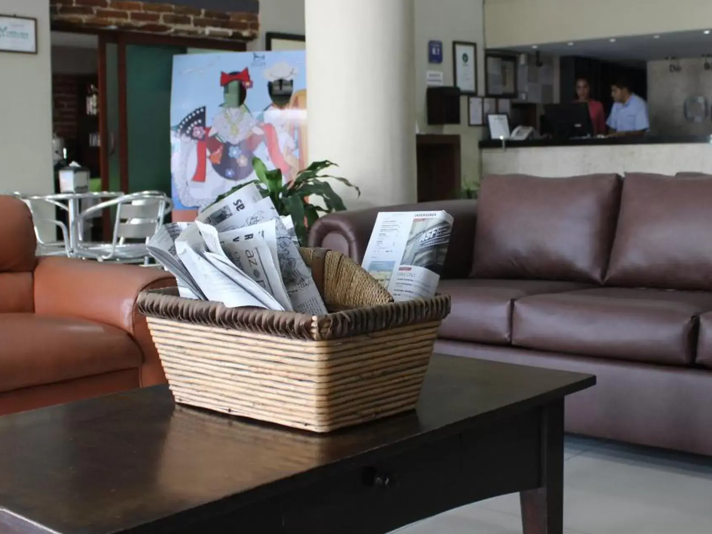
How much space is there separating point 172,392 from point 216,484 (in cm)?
58

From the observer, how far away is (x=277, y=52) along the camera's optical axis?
323 inches

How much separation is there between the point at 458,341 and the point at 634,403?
2.52 feet

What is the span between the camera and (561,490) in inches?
89.0

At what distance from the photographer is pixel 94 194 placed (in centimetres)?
650

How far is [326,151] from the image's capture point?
19.5 feet

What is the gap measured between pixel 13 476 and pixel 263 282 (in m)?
0.56

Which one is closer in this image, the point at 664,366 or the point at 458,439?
the point at 458,439

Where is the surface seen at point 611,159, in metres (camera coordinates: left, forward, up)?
(-2.54, 10.08, 1.07)

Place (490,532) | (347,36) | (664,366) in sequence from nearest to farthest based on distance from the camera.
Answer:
(490,532) → (664,366) → (347,36)

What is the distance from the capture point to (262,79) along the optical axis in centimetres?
823

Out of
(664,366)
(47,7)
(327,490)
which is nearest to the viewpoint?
(327,490)

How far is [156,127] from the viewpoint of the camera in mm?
8666

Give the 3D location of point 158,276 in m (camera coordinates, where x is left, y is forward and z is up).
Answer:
(0.67, 3.58, -0.03)

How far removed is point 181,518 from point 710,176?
3021mm

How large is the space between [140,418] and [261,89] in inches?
257

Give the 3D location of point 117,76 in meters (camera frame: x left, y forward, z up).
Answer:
(1.92, 8.38, 1.54)

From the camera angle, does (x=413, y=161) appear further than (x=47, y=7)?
No

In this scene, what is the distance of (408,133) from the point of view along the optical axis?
19.6ft

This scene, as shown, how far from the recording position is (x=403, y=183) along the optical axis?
5992mm

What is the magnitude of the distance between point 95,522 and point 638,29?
1005cm

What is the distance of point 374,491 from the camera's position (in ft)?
5.92

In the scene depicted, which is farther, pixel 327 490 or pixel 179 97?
pixel 179 97
